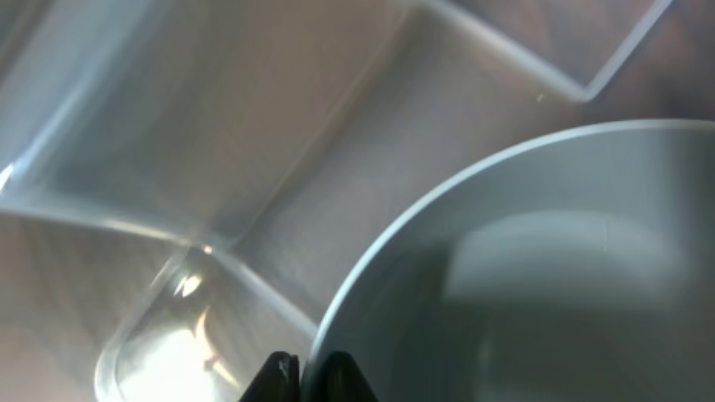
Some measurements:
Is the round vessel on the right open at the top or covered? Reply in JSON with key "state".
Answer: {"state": "open"}
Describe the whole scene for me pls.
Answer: A close, blurry view of a round-rimmed container on the right, with clear plastic containers or trays to the left and at the top. They sit on a brownish surface, with bright reflections on the plastic. Two dark gripper tips show at the bottom edge.
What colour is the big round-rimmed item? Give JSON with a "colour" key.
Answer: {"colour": "grey"}
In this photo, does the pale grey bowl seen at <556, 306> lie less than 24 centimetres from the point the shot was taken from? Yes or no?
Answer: Yes
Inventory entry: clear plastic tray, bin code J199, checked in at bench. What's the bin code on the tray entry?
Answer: J199
